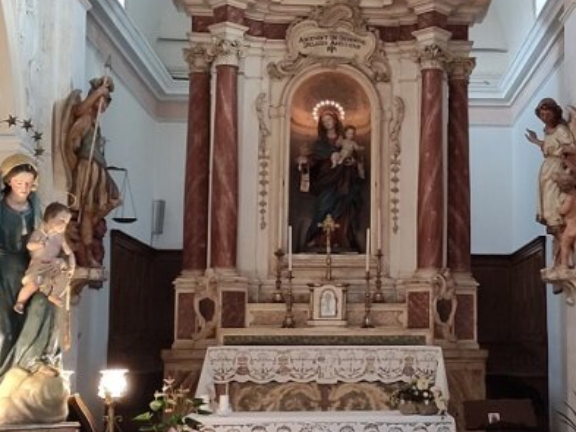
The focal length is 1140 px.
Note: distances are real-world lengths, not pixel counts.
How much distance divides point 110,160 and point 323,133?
2704mm

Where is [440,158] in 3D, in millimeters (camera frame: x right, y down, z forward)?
(1534, -576, 11383)

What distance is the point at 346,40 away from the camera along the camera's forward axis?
1183 centimetres

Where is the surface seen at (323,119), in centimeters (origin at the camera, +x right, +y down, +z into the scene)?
(37, -100, 1184)

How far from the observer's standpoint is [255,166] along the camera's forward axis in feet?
38.5

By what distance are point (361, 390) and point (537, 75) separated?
5.14 metres

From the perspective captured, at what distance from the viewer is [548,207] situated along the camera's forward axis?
10187 millimetres

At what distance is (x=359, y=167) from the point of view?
38.7 feet

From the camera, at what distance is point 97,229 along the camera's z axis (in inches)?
411

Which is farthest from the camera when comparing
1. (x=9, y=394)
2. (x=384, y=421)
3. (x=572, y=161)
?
(x=572, y=161)

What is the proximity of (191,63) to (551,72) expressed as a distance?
400 centimetres

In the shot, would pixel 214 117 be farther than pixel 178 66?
No

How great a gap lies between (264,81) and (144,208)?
374 cm

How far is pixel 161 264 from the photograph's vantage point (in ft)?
48.9

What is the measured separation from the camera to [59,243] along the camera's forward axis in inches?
249

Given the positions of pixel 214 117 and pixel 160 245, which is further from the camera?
pixel 160 245

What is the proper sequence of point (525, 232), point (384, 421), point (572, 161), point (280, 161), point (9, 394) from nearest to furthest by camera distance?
point (9, 394)
point (384, 421)
point (572, 161)
point (280, 161)
point (525, 232)

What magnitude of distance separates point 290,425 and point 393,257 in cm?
390

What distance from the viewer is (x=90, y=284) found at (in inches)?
410

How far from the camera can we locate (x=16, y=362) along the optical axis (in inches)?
247

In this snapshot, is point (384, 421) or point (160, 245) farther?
point (160, 245)

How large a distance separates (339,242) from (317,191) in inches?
23.5

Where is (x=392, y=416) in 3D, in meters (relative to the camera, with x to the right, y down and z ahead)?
(0.74, 1.43, 8.08)
